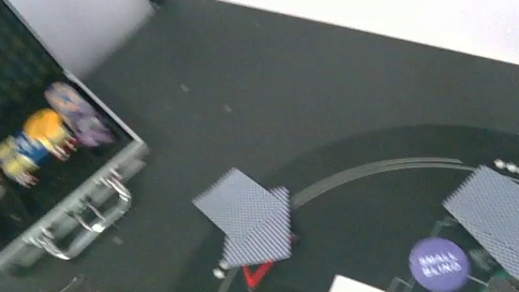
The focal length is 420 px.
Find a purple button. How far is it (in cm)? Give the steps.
Location: (440, 266)
Edge pixels: (410, 265), (469, 265)
Size in pixels = 469 − 410 = 59 px
True size ≈ 4.8 cm
Distance from the camera = focal length × true size / size in pixels = 420 × 4.8 / 59 = 34.2 cm
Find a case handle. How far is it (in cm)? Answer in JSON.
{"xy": [44, 241], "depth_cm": 45.4}
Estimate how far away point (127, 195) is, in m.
0.477
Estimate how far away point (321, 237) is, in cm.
40.0
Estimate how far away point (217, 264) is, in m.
0.411
